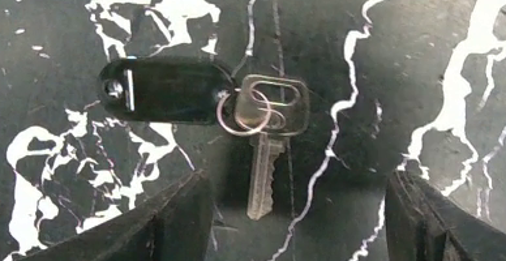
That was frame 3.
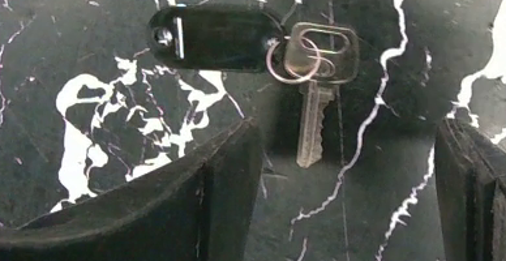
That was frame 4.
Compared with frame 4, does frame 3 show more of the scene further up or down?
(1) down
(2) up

2

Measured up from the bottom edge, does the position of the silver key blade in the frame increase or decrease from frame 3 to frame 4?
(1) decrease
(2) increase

2

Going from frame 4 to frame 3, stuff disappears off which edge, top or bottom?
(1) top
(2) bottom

2

